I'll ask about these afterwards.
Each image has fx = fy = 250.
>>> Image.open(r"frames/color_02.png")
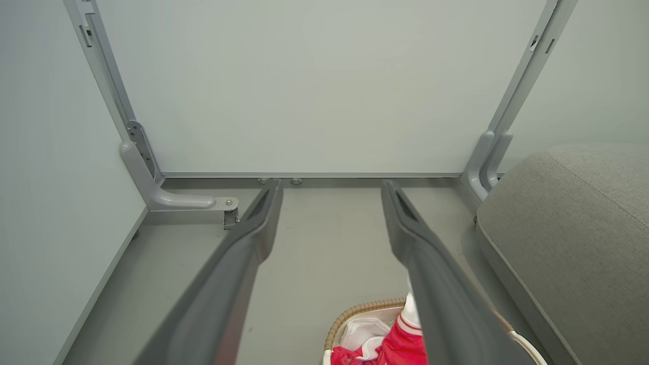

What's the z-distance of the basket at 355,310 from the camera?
About 35.1 cm from the camera.

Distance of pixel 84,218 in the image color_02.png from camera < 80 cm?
Yes

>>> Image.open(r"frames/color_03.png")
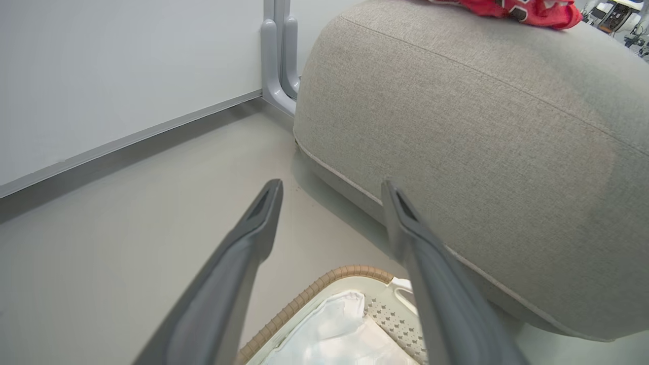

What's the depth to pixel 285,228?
The depth is 42.4 cm.

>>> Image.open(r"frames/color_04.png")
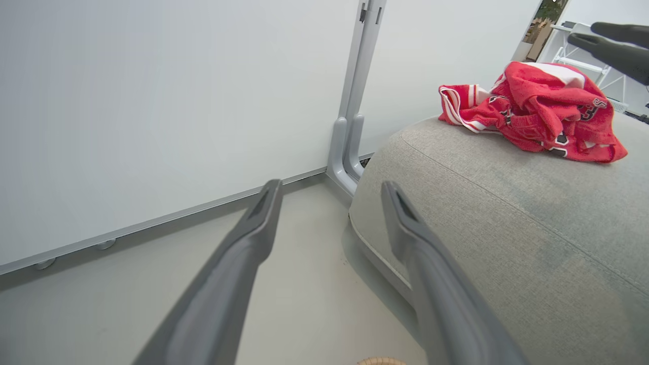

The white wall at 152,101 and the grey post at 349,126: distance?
Looks like 45.4 cm.

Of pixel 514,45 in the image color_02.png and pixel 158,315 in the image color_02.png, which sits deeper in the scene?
The farther one is pixel 514,45 in the image color_02.png.

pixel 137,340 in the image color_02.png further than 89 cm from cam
No

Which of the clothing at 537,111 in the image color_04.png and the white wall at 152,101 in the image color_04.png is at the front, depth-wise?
Pretty sure it's the clothing.

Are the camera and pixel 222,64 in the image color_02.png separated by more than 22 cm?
Yes

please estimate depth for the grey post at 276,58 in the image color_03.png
Estimated at 56.1 cm.

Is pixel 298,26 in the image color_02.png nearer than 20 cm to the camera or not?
No

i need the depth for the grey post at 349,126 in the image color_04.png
It's roughly 68.1 cm from the lens.

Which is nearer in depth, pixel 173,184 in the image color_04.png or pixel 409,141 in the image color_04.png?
Closer: pixel 409,141 in the image color_04.png

